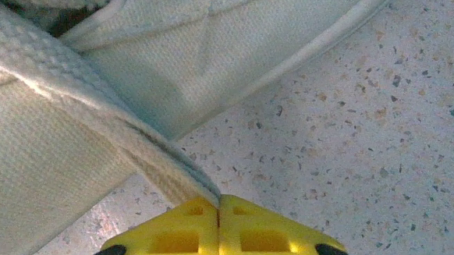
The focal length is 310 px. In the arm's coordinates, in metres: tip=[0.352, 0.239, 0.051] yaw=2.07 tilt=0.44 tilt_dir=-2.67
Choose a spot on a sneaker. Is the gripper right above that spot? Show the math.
Sneaker: pixel (79, 107)
Going straight down, the gripper lands at: (217, 176)
Error right in the image ≈ -0.031 m
Error up in the image ≈ 0.033 m
Image right, in the arm's axes = (cos(yaw), sin(yaw)) = (cos(2.07), sin(2.07)) = (-0.479, 0.878)
Image up, in the arm's axes = (-sin(yaw), cos(yaw)) = (-0.878, -0.479)
Move = error right × image right + error up × image up = -0.031 × (-0.479, 0.878) + 0.033 × (-0.878, -0.479) = (-0.014, -0.043) m
New position = tip + move = (0.352, 0.239) + (-0.014, -0.043) = (0.338, 0.196) m
Length of the move = √((-0.014)² + (-0.043)²) = 0.045 m
Lined up (within 0.02 m)? 0.045 ≥ 0.02, so no
